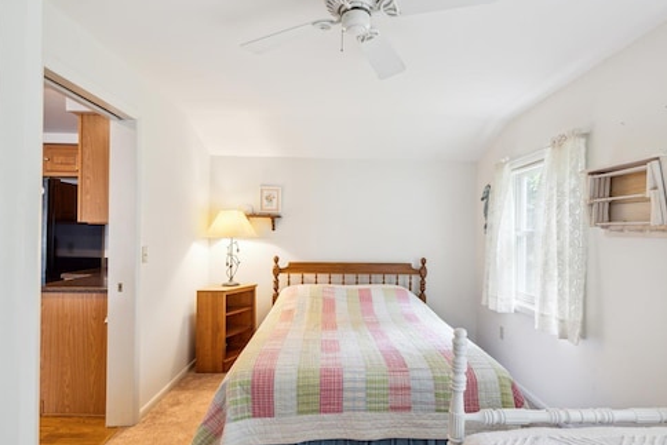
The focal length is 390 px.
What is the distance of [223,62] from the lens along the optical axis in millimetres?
2457

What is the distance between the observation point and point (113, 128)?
272 cm

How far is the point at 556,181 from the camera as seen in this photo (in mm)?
2491

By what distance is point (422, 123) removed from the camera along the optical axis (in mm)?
3702

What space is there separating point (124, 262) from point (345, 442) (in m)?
1.82

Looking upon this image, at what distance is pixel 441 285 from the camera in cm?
419

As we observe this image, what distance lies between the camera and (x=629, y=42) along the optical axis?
1997 mm

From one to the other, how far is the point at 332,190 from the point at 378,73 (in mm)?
2305

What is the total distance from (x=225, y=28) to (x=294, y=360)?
1762 millimetres

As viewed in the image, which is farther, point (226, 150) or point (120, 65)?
point (226, 150)

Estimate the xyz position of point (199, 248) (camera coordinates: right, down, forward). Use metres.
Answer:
(-1.32, 0.26, 3.91)

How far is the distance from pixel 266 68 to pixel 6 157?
186cm

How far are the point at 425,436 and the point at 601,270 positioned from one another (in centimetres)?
138

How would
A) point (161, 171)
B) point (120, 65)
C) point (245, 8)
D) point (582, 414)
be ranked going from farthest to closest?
point (161, 171), point (120, 65), point (245, 8), point (582, 414)

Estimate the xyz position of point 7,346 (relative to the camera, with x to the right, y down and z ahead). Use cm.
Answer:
(-72, 28, 88)

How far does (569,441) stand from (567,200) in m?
1.56

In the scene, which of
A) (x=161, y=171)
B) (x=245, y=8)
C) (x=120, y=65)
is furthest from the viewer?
(x=161, y=171)

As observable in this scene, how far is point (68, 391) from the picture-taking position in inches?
108

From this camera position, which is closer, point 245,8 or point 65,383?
point 245,8

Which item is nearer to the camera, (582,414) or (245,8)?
(582,414)

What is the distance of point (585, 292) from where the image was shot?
230cm

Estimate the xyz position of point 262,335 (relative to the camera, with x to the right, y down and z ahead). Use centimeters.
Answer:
(-47, 75, 259)

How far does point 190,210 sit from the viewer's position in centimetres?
368
